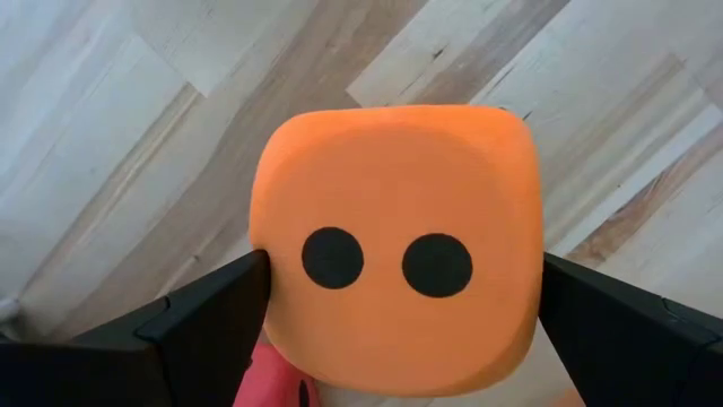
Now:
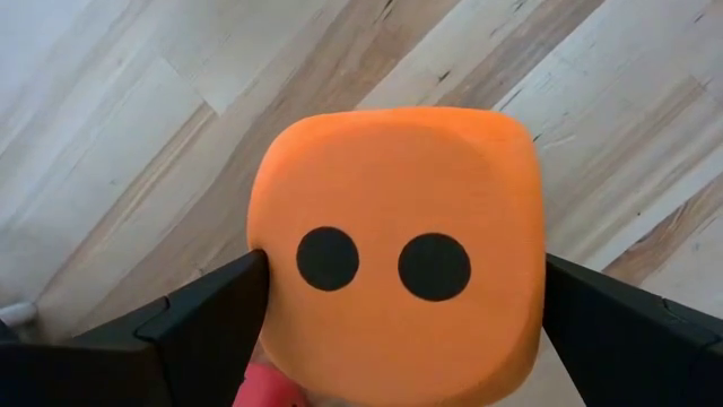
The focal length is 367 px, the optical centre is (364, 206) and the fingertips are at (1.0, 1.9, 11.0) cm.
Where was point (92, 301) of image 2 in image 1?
[80, 295]
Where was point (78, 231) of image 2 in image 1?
[58, 224]
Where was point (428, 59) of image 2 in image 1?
[422, 36]
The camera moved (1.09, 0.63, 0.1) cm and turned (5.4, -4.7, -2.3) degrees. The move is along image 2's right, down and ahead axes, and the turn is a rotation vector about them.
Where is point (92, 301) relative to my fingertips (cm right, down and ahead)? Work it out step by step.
Match in image 1: (80, 295)
Lens distortion: small
With the camera's turn undone = (80, 295) rotated by (-5.4, 4.7, 2.3) degrees = (115, 316)
Shift in x = 115 - 92 = 23 px
Pixels from centre = 115 - 364 = -249 px
Depth = (focal length · move right - pixels from centre · move ahead) / shift = (367 · 1.09 - (-249) · 0.1) / 23 = (400.03 - (-24.9)) / 23 = 424.93 / 23 = 18.5 cm
Right of the camera ≈ -13.9 cm
Down from the camera ≈ 4.8 cm
Offset = (right, down, depth) - fingertips = (-13.9, 4.8, 18.5) - (1.0, 1.9, 11.0) = (-14.9, 2.9, 7.5) cm
Between the fingers? no
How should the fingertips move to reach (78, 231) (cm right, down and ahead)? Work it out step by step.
Match in image 1: (58, 224)
Lens distortion: small
With the camera's turn undone = (58, 224) rotated by (-5.4, 4.7, 2.3) degrees = (103, 246)
Shift in x = 103 - 78 = 25 px
Pixels from centre = 103 - 364 = -261 px
Depth = (focal length · move right - pixels from centre · move ahead) / shift = (367 · 1.09 - (-261) · 0.1) / 25 = (400.03 - (-26.1)) / 25 = 426.13 / 25 = 17.0 cm
Right of the camera ≈ -13.4 cm
Down from the camera ≈ 1.2 cm
Offset = (right, down, depth) - fingertips = (-13.4, 1.2, 17.0) - (1.0, 1.9, 11.0) = (-14.4, -0.7, 6.0) cm
Between the fingers? no
